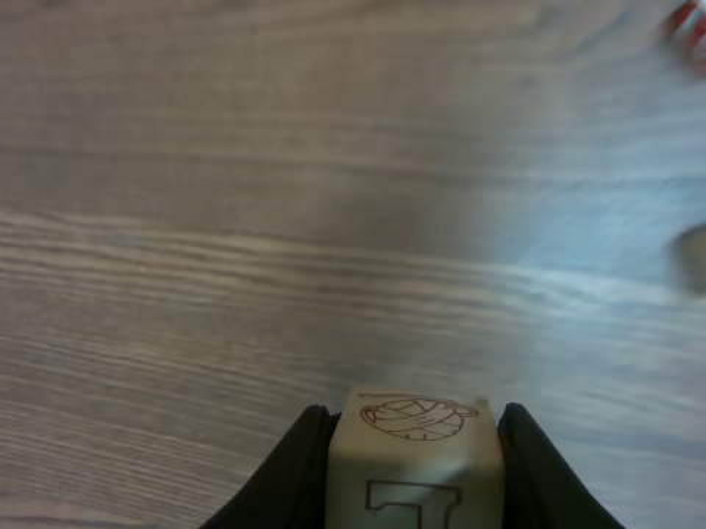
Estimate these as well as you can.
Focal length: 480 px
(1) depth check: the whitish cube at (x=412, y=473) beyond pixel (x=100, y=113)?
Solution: no
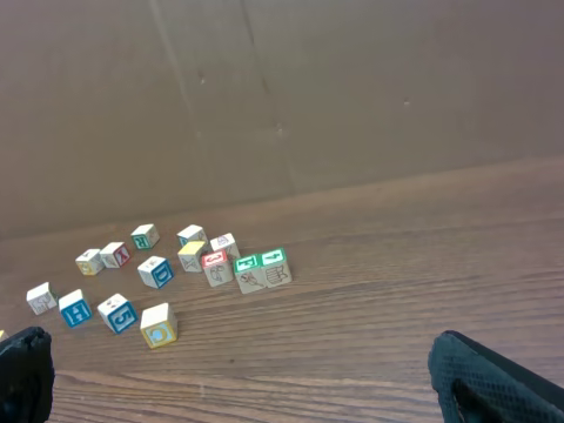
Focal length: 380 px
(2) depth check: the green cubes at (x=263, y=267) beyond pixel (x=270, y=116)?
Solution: no
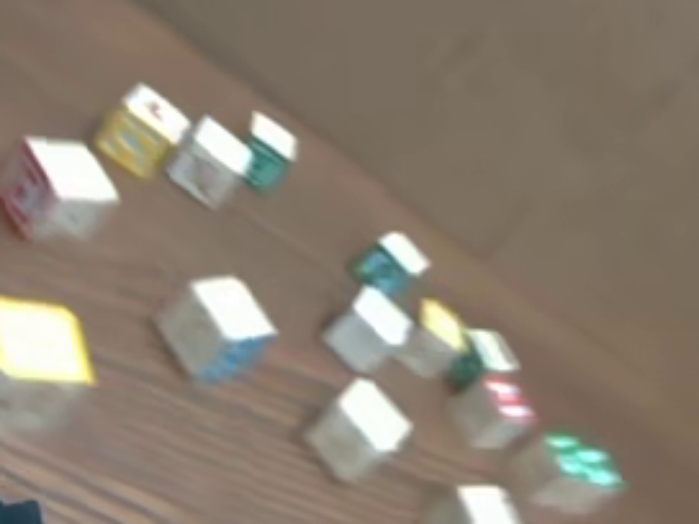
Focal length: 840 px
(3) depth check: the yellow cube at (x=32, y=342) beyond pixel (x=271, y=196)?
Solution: no
